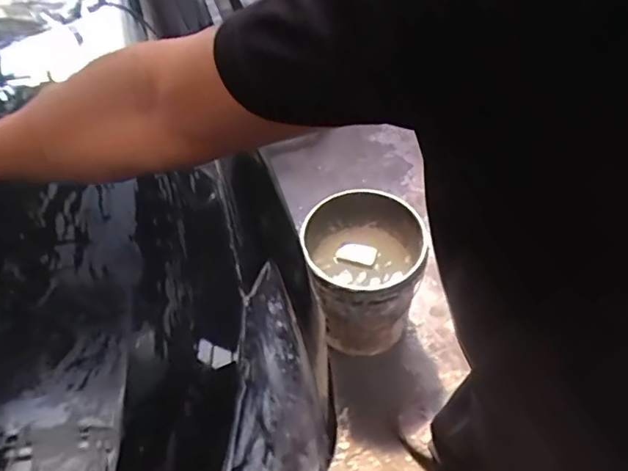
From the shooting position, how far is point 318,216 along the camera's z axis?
137.6 cm

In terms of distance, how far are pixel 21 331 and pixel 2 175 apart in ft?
0.634

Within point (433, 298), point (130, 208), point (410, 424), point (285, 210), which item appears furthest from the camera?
point (433, 298)

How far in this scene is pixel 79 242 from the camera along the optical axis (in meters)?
0.646

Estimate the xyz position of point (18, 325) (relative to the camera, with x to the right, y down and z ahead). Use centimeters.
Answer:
(-31.4, 9.6, 59.3)

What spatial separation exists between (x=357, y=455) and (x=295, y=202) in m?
0.766

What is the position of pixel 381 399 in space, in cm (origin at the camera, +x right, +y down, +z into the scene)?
(17.3, 41.6, 138.8)

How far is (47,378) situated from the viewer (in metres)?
0.583

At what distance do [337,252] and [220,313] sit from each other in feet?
2.431

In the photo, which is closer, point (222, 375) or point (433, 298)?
point (222, 375)

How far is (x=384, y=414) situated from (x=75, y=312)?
0.951 meters

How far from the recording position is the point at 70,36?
82.4 cm

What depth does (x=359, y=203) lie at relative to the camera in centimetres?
141.5

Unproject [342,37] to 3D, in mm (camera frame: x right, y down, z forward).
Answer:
(14, -99, 273)

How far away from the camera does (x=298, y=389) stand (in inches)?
26.66

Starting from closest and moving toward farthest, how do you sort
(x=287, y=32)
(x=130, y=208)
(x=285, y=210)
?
(x=287, y=32), (x=130, y=208), (x=285, y=210)

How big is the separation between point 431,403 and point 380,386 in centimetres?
13.4

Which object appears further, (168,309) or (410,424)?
(410,424)

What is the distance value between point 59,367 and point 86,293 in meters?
0.083

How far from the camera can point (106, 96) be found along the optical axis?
391 millimetres

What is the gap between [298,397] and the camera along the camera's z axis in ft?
2.206

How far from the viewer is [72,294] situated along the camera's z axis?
61.8 cm

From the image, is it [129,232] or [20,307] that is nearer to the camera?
[20,307]
